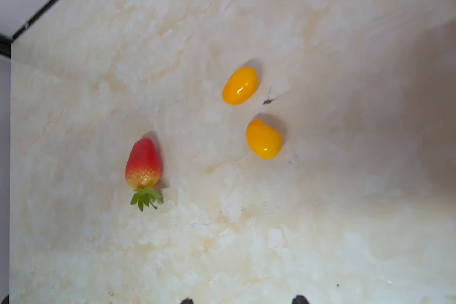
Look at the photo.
Operator: Tapping the strawberry at pixel (143, 167) on its left side as the camera sees it: will that move the strawberry at pixel (143, 167) away from the small yellow-orange oval fruit at pixel (241, 86)?
Robot: no
Operator: Compared with the small yellow-orange oval fruit at pixel (241, 86), does the strawberry at pixel (143, 167) have more room between it and the photo's bottom edge?
Robot: no
